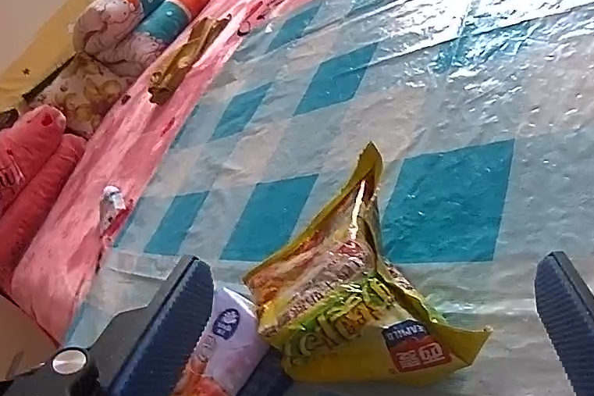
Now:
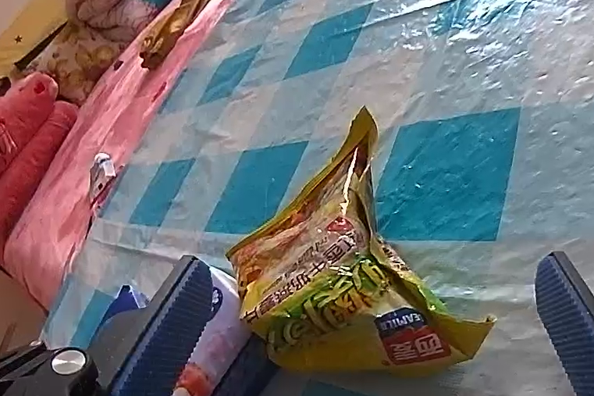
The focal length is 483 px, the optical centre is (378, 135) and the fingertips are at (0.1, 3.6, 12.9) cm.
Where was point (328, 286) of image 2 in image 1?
[340, 302]
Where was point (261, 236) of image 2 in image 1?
[276, 261]
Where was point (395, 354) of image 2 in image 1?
[400, 362]
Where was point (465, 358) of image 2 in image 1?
[465, 365]
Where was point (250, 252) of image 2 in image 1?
[267, 275]
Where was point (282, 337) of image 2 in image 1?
[297, 348]
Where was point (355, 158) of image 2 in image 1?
[363, 188]
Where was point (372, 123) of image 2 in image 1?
[378, 156]
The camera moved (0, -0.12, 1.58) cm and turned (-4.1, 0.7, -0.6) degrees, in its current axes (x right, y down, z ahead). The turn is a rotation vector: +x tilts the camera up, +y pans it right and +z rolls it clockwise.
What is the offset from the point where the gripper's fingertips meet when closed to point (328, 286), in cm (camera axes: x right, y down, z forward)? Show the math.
Match in image 1: (340, 302)
Lens distortion: small
Without the rotation = (340, 302) rotated by (4.1, -0.7, 0.6) degrees = (333, 264)
Parallax in y = 264 - 286 = -22 px
Pixels from centre = 264 - 135 = 129 px
Depth = (focal length * move down - pixels from centre * move ahead) / parallax = (483 * (-0.12) - 129 * 1.58) / (-22) = (-57.96 - 203.82) / (-22) = -261.78 / (-22) = 11.9 cm
Right of the camera ~ -1.3 cm
Down from the camera ~ 3.9 cm
From the fingertips = (right, down, depth) - fingertips = (-1.3, 3.9, 11.9) - (0.1, 3.6, 12.9) = (-1.4, 0.3, -1.0) cm
Would the fingertips close on that exact spot? yes
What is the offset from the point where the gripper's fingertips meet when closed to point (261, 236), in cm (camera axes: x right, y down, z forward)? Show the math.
Match in image 1: (276, 261)
Lens distortion: too large to triangulate
Depth by eye ~ 17.3 cm
Right of the camera ~ -4.4 cm
Down from the camera ~ 3.7 cm
From the fingertips = (right, down, depth) - fingertips = (-4.4, 3.7, 17.3) - (0.1, 3.6, 12.9) = (-4.5, 0.1, 4.4) cm
Would the fingertips close on that exact spot? no
